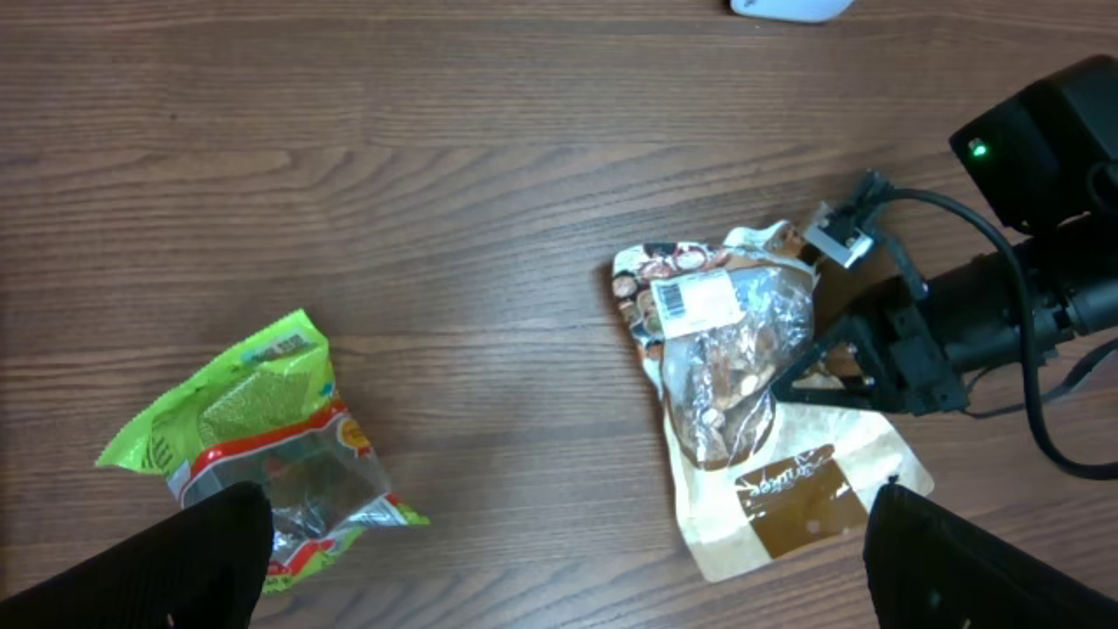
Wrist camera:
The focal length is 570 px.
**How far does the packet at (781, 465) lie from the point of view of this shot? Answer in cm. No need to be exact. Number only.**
40

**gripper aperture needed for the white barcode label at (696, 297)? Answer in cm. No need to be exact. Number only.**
4

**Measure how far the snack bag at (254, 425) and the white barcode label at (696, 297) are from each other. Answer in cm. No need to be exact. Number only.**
27

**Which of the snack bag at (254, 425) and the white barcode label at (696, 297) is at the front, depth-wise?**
snack bag

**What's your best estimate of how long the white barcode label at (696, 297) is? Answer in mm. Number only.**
53

